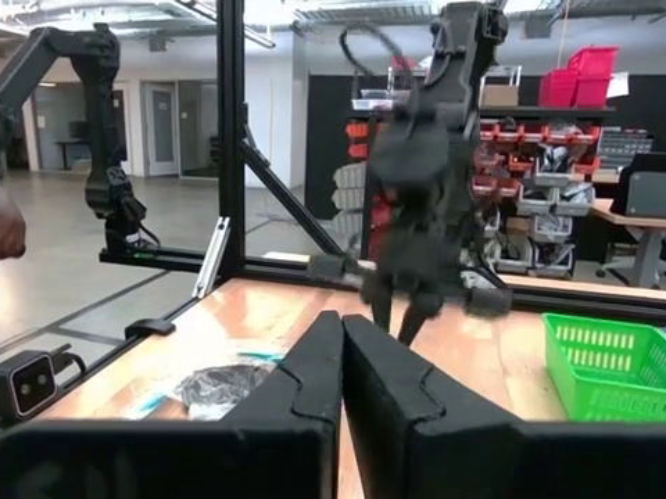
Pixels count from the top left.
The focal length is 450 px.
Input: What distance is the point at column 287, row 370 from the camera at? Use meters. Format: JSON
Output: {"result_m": 0.072}
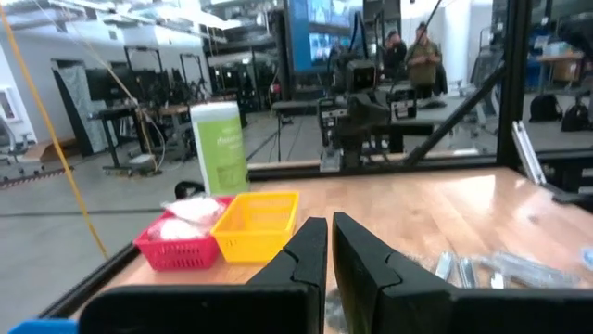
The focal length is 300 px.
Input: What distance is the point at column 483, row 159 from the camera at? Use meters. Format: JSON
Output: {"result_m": 0.735}
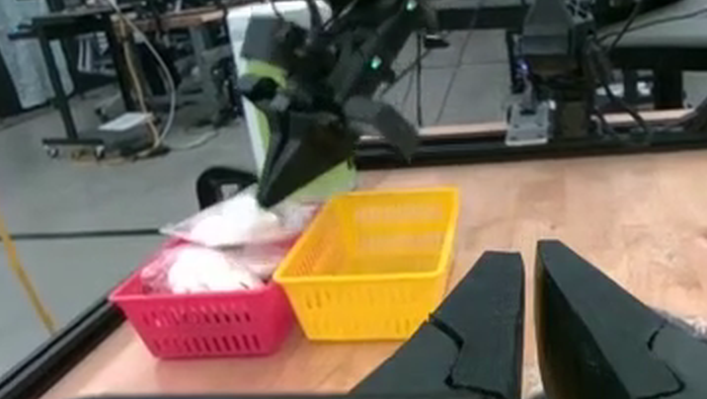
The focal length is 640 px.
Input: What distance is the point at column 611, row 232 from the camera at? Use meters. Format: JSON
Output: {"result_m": 0.534}
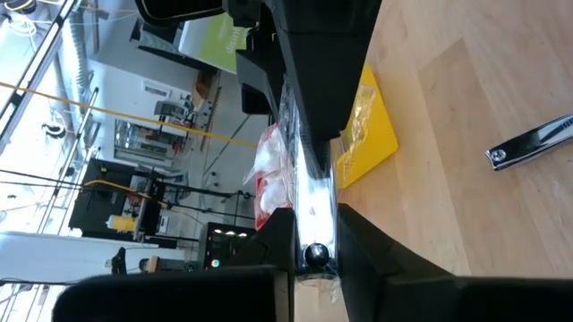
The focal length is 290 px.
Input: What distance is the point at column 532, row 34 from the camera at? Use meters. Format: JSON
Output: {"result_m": 0.203}
